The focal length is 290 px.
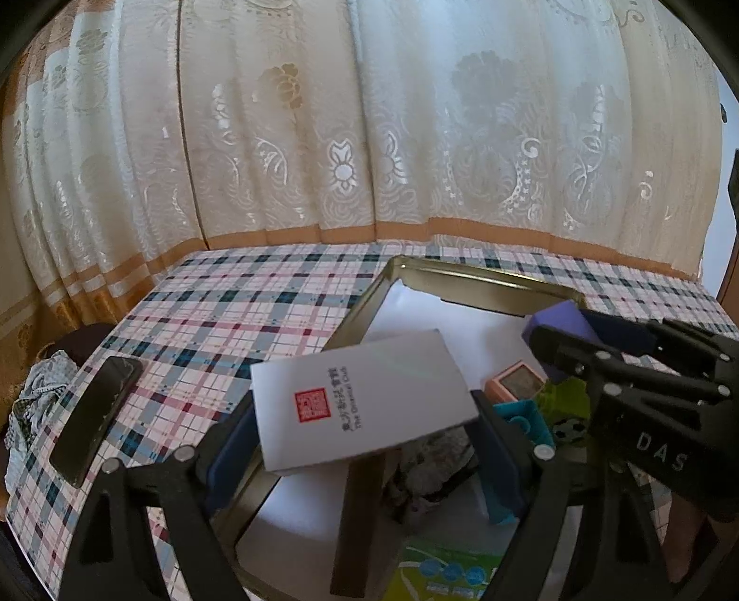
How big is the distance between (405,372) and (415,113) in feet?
1.172

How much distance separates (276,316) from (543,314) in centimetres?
25.3

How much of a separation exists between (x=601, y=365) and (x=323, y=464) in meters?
0.109

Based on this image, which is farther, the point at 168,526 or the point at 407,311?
the point at 407,311

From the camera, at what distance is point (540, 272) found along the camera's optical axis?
0.357 meters

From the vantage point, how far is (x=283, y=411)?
0.291 feet

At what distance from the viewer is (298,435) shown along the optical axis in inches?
3.32

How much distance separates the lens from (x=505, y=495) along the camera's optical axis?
0.206ft

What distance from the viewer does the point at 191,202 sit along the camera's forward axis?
423 millimetres

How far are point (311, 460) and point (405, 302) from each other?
219 millimetres

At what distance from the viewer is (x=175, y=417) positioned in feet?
0.622

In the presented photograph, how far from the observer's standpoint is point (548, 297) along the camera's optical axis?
0.245 m

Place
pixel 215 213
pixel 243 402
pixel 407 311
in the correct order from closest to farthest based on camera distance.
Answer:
pixel 243 402
pixel 407 311
pixel 215 213

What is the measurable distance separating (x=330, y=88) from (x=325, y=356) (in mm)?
360

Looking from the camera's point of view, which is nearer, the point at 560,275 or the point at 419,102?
the point at 419,102

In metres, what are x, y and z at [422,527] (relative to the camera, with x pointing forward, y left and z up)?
(0.120, -0.030, -0.123)

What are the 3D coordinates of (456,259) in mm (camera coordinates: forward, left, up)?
(387, -120, 57)

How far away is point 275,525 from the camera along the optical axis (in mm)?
117

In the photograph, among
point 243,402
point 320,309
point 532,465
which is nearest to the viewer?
point 532,465

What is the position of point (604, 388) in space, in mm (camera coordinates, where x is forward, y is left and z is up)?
(68, -77, -27)

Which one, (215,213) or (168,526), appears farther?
(215,213)

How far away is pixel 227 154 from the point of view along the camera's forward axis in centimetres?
37.4

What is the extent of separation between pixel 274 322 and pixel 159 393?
0.143m
